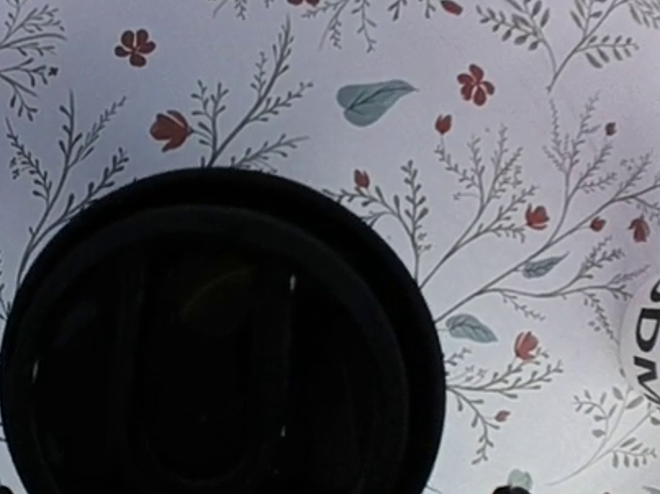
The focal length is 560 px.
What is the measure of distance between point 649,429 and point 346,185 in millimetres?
184

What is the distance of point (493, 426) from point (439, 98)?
0.136m

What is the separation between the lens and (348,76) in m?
0.218

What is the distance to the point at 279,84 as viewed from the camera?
8.45 inches

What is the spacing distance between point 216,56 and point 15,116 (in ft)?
0.291

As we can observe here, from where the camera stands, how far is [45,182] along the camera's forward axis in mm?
203

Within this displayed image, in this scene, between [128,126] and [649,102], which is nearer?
[128,126]

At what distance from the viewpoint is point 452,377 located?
218 millimetres

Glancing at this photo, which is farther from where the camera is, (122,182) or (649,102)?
(649,102)

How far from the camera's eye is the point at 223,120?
0.212 m

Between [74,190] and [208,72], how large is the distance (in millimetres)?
72

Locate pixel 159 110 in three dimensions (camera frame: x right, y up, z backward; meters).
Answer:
(-0.067, 0.054, -0.209)

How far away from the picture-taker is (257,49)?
21.4cm

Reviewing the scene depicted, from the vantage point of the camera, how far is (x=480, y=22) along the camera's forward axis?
22.6 cm

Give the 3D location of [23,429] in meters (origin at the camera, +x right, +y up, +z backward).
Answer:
(-0.060, -0.037, -0.096)

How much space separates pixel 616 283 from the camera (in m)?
0.228

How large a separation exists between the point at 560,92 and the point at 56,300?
218 millimetres

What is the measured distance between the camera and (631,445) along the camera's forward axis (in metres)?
0.227

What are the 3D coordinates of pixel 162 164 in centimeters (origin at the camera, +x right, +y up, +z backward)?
(-6.4, 3.2, -20.8)

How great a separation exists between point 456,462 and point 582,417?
0.061m
